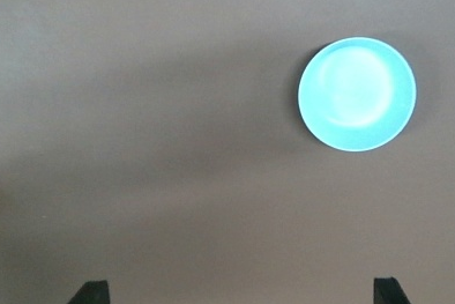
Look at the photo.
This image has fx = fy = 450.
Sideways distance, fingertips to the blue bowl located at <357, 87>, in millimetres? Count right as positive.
106
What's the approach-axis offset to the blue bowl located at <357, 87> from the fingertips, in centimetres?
32.8
